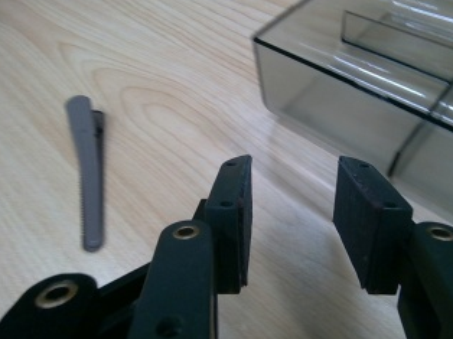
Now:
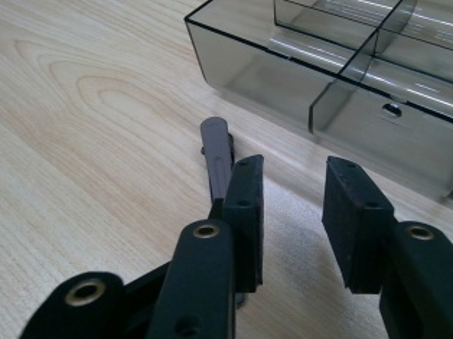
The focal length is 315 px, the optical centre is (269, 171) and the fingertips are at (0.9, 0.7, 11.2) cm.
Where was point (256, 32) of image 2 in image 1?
[320, 48]
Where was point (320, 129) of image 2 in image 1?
[403, 175]
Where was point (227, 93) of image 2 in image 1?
[285, 117]
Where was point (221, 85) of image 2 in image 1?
[279, 109]
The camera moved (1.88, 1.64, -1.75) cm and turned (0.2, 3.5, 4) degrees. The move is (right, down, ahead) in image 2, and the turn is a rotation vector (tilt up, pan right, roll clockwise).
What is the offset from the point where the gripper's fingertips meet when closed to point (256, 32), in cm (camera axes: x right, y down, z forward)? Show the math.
Same point in image 1: (320, 48)
Lens distortion: small
Without the rotation = (320, 48) rotated by (-0.2, -3.5, -4) degrees = (292, 48)
Disparity in x = 292 - 256 = 36 px
Pixels from centre = 292 - 269 = 23 px
Depth = (focal length * move right - pixels from centre * move ahead) / disparity = (315 * 1.88 - 23 * (-1.75)) / 36 = (592.2 - (-40.25)) / 36 = 632.45 / 36 = 17.6 cm
Right of the camera = (x - centre x) * depth / focal length = (256 - 269) * 17.6 / 315 = -0.7 cm
Down from the camera = (y - centre y) * depth / focal length = (32 - 171) * 17.6 / 315 = -7.8 cm
Offset = (right, down, depth) - fingertips = (-0.7, -7.8, 17.6) - (0.9, 0.7, 11.2) = (-1.6, -8.5, 6.4) cm
Would the fingertips close on that exact spot? no
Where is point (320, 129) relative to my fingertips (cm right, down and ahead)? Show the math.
Same point in image 1: (403, 175)
Lens distortion: small
Without the rotation = (403, 175) rotated by (-0.2, -3.5, -4) degrees = (381, 168)
Disparity in x = 381 - 320 = 61 px
Pixels from centre = 381 - 269 = 112 px
Depth = (focal length * move right - pixels from centre * move ahead) / disparity = (315 * 1.88 - 112 * (-1.75)) / 61 = (592.2 - (-196)) / 61 = 788.2 / 61 = 12.9 cm
Right of the camera = (x - centre x) * depth / focal length = (320 - 269) * 12.9 / 315 = 2.1 cm
Down from the camera = (y - centre y) * depth / focal length = (129 - 171) * 12.9 / 315 = -1.7 cm
Offset = (right, down, depth) - fingertips = (2.1, -1.7, 12.9) - (0.9, 0.7, 11.2) = (1.2, -2.4, 1.7) cm
Would the fingertips close on that exact spot? no
